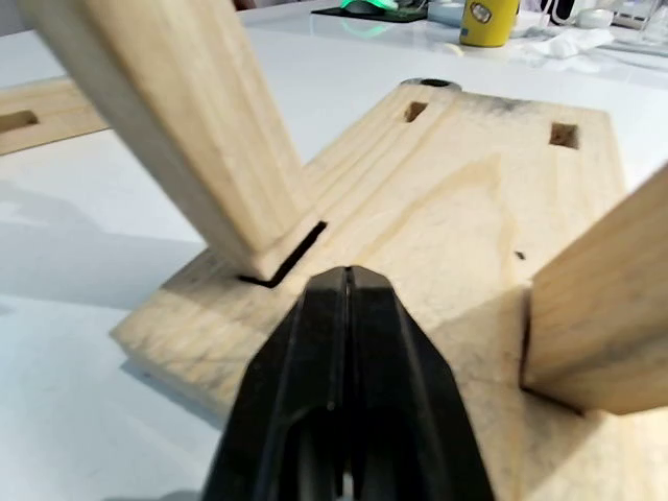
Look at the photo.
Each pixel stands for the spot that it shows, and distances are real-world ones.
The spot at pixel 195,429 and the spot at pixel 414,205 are 11.3 centimeters apart.
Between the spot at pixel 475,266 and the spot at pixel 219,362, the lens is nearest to the spot at pixel 219,362.
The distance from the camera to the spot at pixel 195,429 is 9.5 centimeters.
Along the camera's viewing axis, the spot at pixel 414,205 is 13.4 centimeters out.
